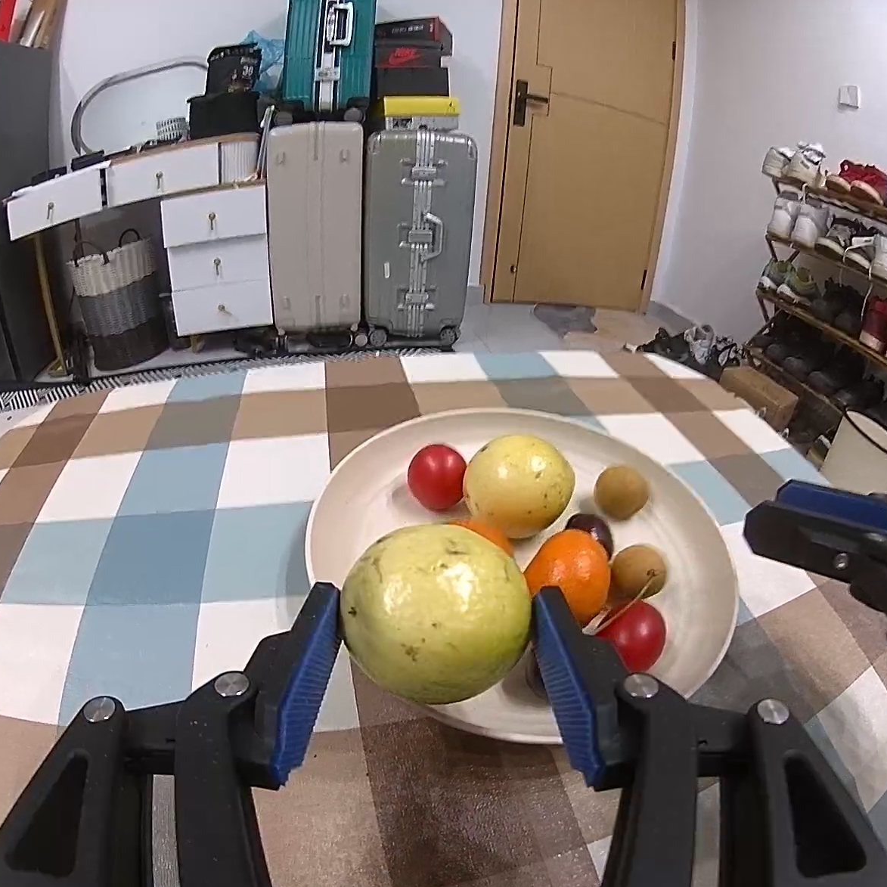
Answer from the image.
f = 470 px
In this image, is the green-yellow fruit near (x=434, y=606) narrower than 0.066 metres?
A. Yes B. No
A. Yes
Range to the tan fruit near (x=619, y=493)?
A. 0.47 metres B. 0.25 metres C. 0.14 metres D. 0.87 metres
B. 0.25 metres
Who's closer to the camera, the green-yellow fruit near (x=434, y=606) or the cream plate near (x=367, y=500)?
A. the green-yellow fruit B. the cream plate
A. the green-yellow fruit
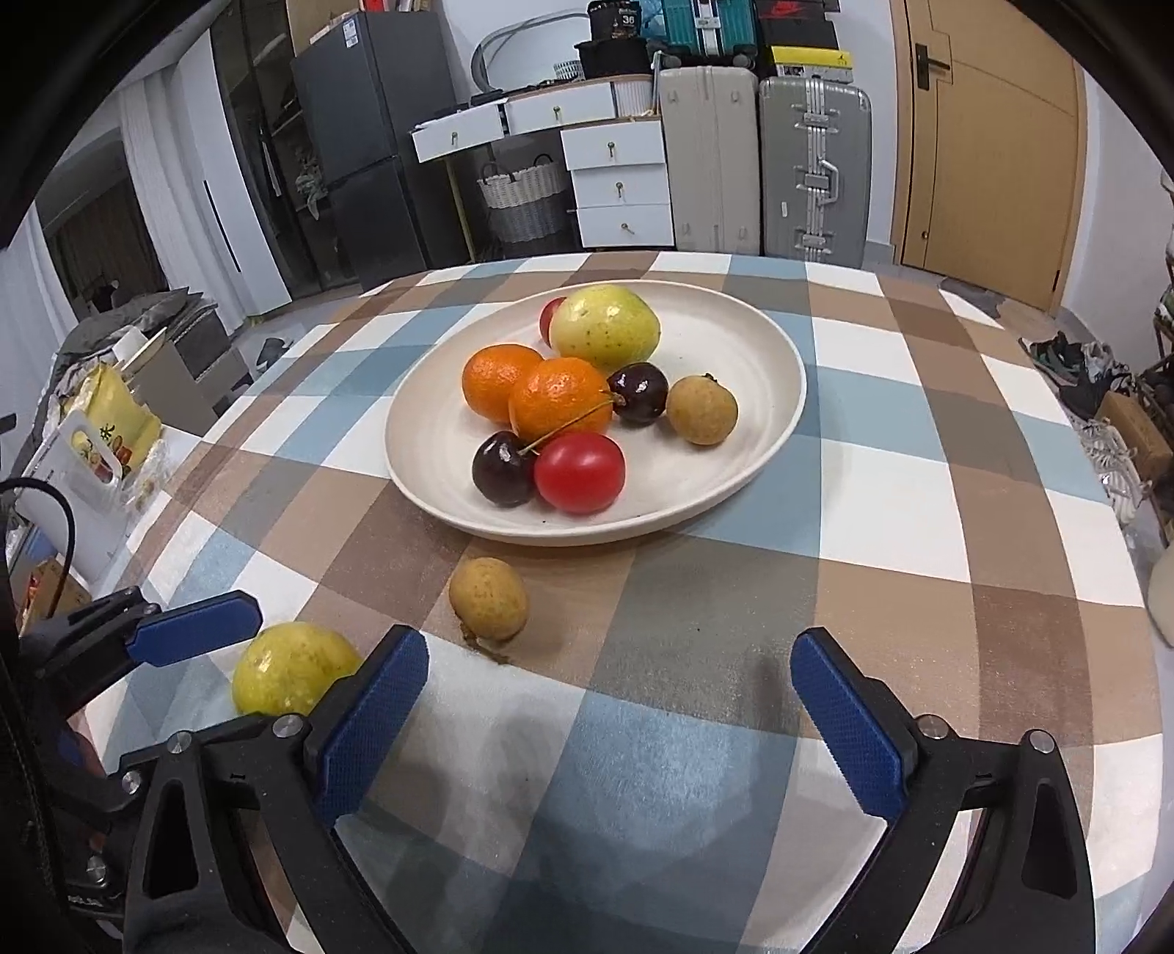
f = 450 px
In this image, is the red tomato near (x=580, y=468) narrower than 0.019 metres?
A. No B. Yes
A. No
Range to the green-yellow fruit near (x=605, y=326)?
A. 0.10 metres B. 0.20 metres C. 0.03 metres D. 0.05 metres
B. 0.20 metres
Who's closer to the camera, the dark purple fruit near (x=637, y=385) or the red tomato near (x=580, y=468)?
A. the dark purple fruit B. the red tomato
B. the red tomato
